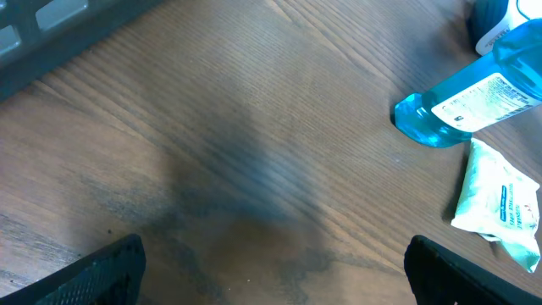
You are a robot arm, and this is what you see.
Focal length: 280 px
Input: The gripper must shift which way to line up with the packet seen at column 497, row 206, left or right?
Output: That's right.
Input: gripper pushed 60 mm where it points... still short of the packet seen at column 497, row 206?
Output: yes
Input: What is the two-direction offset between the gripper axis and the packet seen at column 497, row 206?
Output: The gripper should go 203 mm right and 79 mm down.
